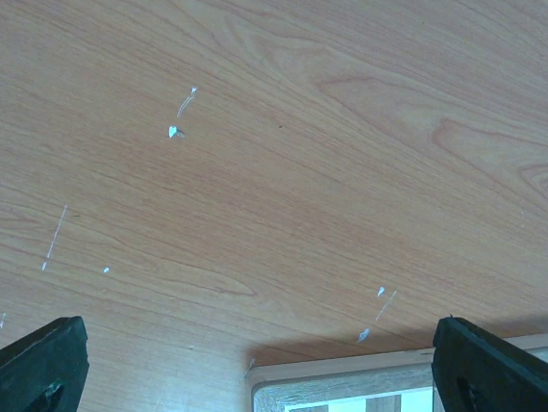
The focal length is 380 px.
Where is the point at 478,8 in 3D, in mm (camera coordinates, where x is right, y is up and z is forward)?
(171, 165, 318)

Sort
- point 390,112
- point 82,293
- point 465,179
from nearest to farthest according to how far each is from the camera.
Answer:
point 82,293 → point 390,112 → point 465,179

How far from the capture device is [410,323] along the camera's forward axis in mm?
318

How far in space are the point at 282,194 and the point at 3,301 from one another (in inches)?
8.05

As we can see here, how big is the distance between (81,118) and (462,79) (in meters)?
0.300

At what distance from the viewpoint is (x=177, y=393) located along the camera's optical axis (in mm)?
273

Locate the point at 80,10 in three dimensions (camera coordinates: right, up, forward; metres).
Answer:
(-0.129, 0.131, 0.243)

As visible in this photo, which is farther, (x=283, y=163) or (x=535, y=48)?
(x=535, y=48)

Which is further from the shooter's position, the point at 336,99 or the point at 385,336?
the point at 385,336

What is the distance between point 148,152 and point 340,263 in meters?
0.168

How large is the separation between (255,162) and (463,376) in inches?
8.43

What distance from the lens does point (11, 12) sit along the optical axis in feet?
0.763

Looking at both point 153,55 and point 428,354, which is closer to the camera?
point 153,55

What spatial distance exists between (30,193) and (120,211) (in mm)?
59

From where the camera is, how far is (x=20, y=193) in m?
0.240

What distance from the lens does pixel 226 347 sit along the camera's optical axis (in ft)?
0.919

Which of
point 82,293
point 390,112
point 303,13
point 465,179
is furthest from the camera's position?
point 465,179

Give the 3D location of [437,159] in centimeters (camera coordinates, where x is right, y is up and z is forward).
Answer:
(13.6, 3.9, 31.6)

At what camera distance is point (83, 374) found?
0.300 feet

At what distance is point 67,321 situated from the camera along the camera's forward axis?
0.280 ft

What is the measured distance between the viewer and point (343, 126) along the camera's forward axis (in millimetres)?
294

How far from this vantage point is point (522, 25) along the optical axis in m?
0.330

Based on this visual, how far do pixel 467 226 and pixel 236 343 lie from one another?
0.217 metres
